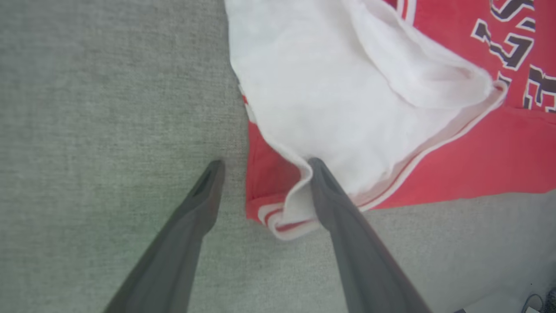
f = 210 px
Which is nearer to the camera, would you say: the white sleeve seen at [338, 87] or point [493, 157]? the white sleeve seen at [338, 87]
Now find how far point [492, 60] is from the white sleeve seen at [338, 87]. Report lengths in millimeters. 132mm
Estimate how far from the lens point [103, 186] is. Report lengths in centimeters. 9.2cm
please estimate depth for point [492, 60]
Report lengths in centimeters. 14.6cm
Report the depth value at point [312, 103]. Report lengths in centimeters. 11.2cm
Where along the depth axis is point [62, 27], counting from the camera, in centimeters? 8.2cm
